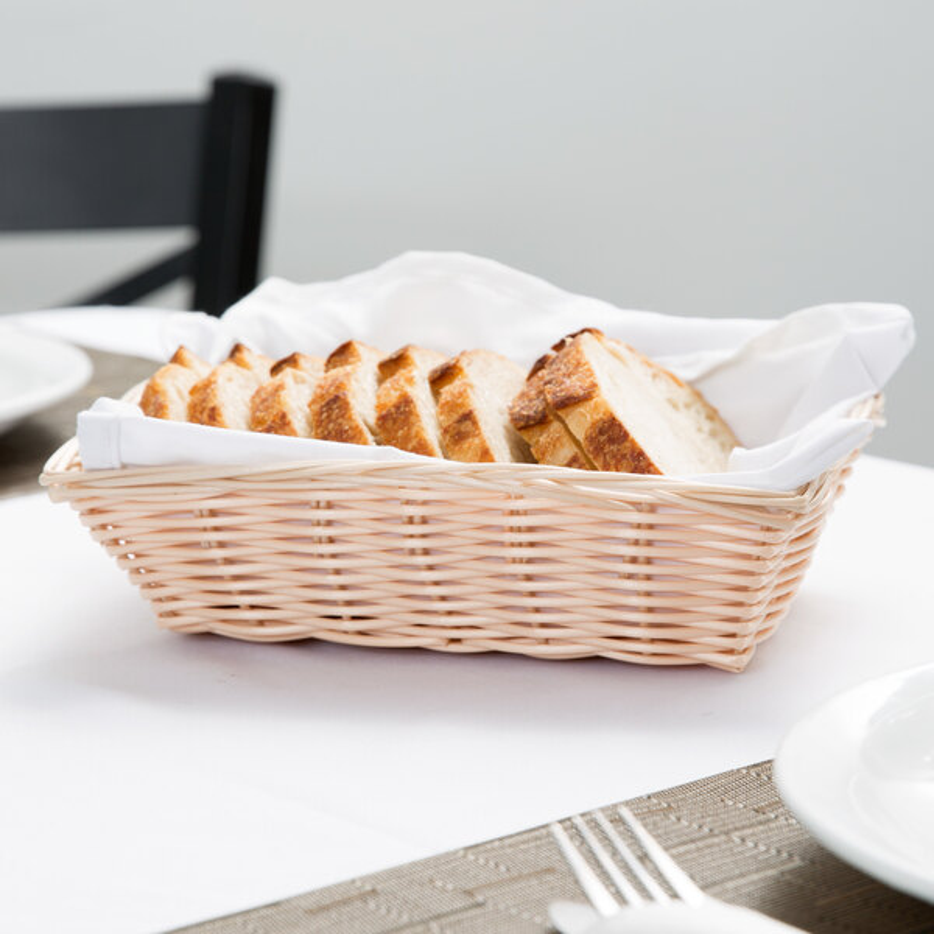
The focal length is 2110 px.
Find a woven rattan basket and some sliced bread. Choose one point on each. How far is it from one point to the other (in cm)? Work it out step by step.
Woven rattan basket: pixel (458, 554), depth ≈ 56.2 cm
Sliced bread: pixel (632, 410), depth ≈ 61.4 cm
Difference in the image plane ≈ 6.5 cm
Depth difference = 61.4 - 56.2 = 5.2 cm
Distance = √(difference in the image plane² + depth difference²) = √(6.5² + 5.2²) = 8.3 cm
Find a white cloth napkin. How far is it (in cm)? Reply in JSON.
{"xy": [520, 321], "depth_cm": 71.9}
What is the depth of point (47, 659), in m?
0.593
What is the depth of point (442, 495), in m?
0.553
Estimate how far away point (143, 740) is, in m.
0.540
